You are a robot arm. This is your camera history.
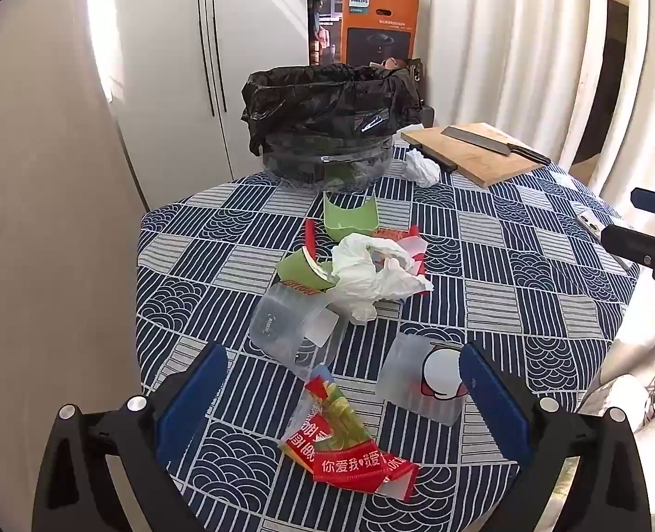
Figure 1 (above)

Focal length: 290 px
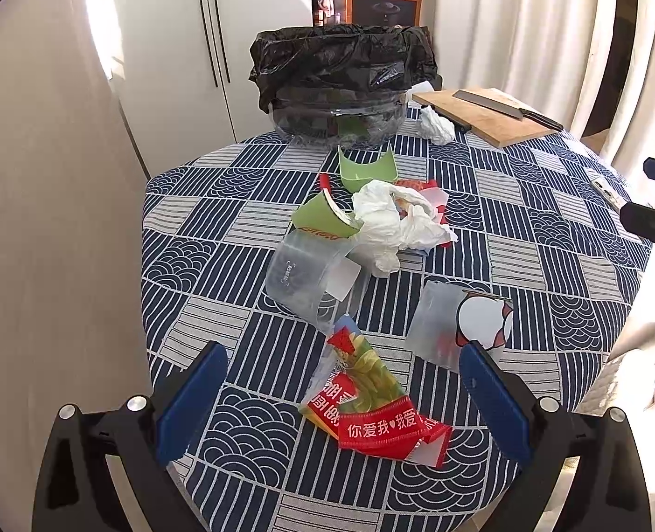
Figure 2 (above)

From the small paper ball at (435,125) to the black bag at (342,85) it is 18.0 centimetres.
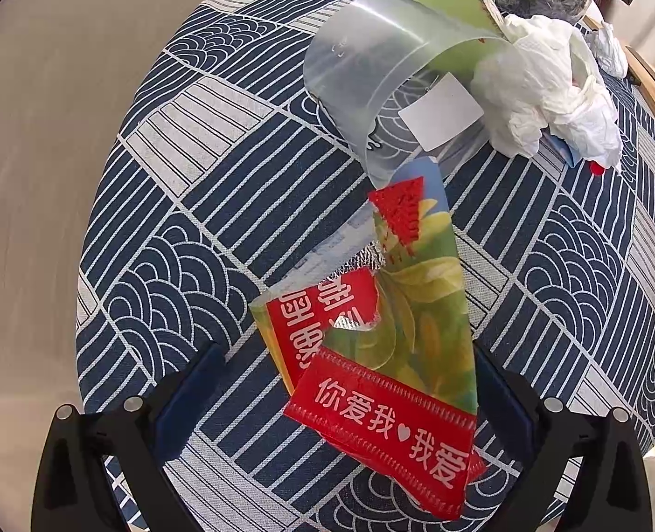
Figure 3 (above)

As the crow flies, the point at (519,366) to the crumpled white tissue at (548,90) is 12.5 centimetres.
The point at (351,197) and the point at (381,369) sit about 7.5 centimetres from each other.
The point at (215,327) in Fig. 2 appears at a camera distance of 25.2 centimetres.
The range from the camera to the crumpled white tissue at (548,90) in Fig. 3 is 7.8 centimetres.
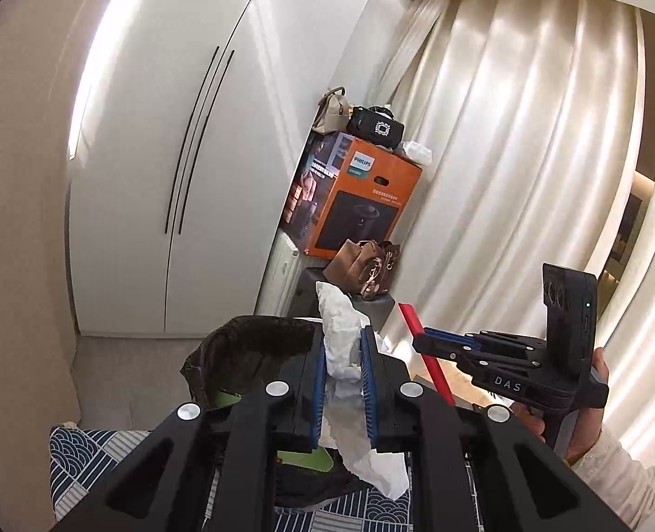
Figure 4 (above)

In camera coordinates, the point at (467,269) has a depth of 106.3 centimetres.
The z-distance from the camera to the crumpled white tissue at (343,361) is 11.2 centimetres.
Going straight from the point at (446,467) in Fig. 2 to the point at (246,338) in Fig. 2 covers 20.0 centimetres.
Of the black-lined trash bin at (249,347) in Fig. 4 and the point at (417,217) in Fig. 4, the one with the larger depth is the point at (417,217) in Fig. 4.
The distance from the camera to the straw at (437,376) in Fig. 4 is 23.1 centimetres.
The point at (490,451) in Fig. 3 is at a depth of 9.6 centimetres.
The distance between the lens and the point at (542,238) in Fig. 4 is 80.5 centimetres.
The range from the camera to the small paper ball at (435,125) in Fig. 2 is 39.3 centimetres.
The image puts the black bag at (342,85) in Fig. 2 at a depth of 29.9 centimetres.
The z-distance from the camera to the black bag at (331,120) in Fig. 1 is 32.4 centimetres.
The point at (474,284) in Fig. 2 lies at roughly 26.5 centimetres from the camera.
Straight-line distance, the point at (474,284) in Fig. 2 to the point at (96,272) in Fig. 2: 67.9 centimetres.
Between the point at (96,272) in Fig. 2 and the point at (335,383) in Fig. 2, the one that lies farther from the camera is the point at (96,272) in Fig. 2.
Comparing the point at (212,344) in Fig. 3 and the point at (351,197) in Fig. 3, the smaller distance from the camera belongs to the point at (212,344) in Fig. 3.
